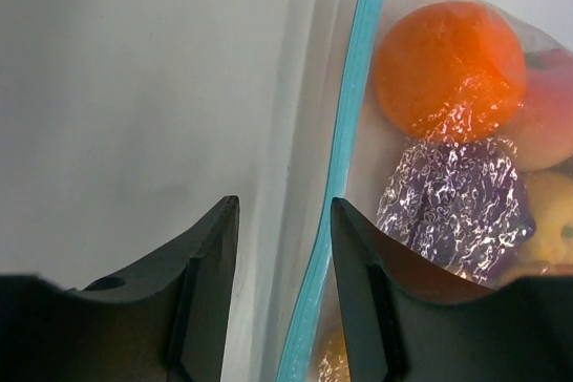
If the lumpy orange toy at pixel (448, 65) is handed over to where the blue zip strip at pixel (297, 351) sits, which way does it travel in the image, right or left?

left

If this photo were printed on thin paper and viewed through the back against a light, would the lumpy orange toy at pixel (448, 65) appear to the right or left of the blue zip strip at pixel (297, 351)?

left

